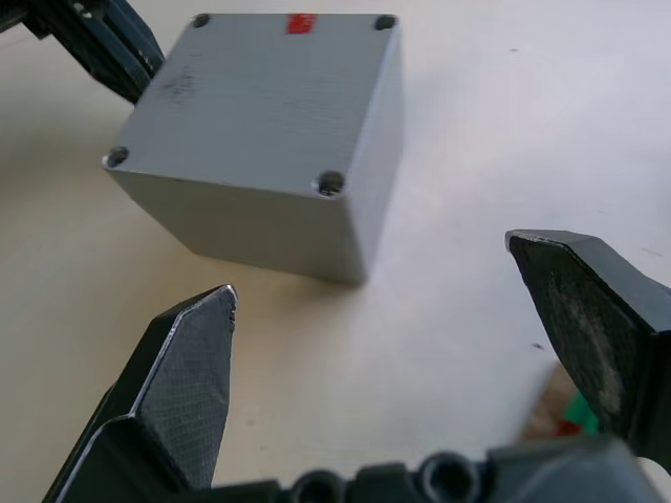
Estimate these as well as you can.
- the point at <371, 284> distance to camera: 16 centimeters
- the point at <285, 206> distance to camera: 12 centimeters
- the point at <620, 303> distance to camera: 6 centimeters
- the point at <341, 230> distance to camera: 12 centimeters
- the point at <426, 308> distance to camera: 15 centimeters
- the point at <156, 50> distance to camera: 18 centimeters
